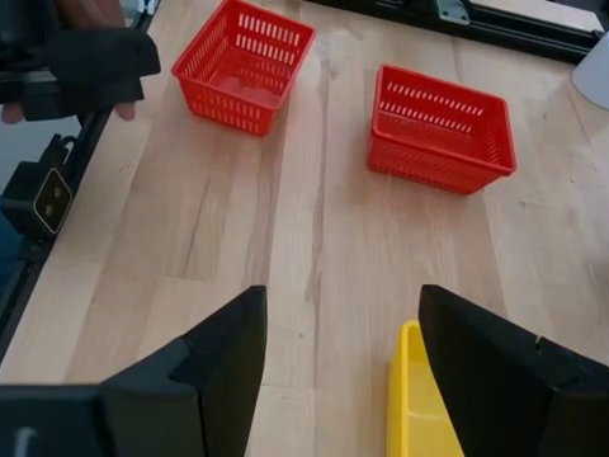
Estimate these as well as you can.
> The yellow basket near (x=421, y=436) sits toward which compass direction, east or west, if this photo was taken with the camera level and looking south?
West.
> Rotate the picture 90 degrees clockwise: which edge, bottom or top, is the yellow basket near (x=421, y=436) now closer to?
Bottom.
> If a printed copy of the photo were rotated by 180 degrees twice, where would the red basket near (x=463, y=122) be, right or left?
Right.
